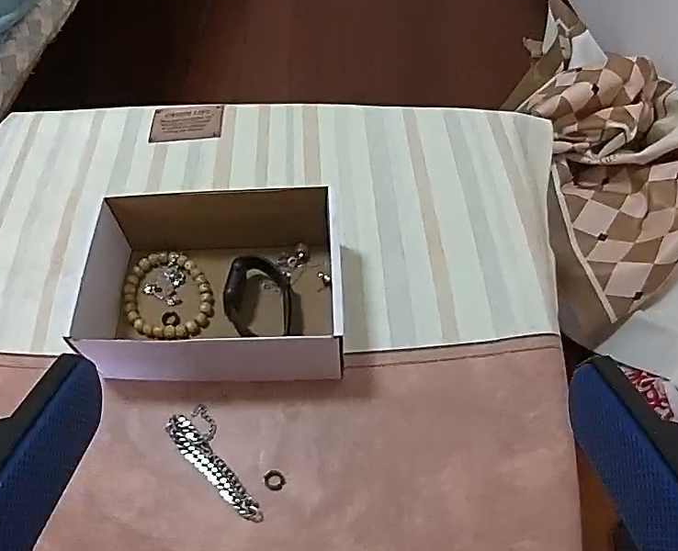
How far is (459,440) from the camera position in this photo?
0.369 meters

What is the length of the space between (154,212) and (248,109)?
18.5 cm

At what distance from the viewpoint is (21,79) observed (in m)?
0.681

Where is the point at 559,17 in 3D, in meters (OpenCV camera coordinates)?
(0.443, -0.498, 0.976)

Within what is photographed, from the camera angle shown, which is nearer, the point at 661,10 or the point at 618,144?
the point at 618,144

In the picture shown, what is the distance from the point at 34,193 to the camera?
496 mm

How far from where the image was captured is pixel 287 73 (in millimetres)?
1268

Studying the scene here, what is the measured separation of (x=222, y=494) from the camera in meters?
0.353

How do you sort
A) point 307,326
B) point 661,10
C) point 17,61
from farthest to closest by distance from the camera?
point 661,10
point 17,61
point 307,326

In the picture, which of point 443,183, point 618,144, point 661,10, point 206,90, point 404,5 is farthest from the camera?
point 404,5

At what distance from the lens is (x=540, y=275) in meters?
0.437

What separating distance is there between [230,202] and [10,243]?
0.234m

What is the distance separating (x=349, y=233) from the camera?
0.464 meters

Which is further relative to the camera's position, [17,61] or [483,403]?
[17,61]

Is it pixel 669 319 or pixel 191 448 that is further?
pixel 669 319

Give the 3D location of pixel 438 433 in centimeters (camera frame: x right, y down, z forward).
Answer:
(6.7, 10.9, 37.3)

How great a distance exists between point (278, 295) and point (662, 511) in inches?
14.75

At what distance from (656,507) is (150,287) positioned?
16.24 inches

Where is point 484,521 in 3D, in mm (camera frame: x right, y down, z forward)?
(94, 163, 338)

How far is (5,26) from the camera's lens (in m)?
0.603

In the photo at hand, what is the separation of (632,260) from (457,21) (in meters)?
0.930

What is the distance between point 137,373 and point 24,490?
322 mm

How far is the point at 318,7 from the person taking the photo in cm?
141.8
